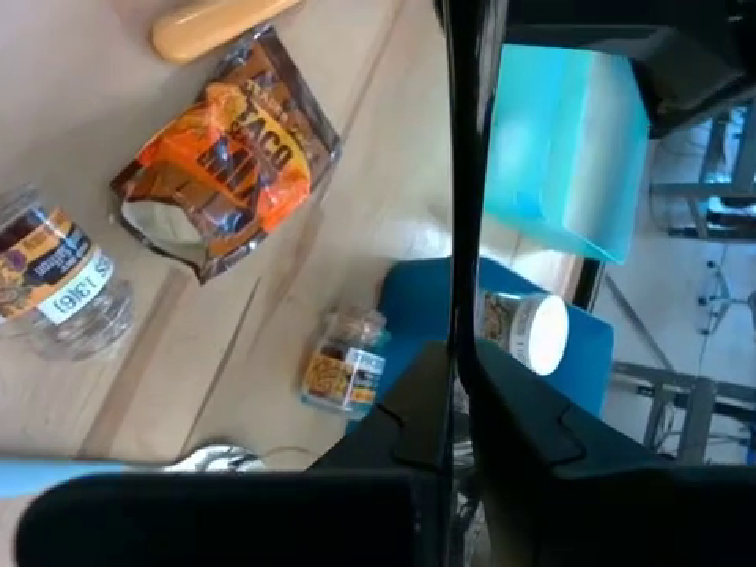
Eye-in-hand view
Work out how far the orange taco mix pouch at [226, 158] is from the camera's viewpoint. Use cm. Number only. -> 22.8
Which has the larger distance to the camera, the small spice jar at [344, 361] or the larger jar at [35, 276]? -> small spice jar
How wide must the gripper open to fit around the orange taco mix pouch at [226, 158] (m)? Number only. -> 0.064
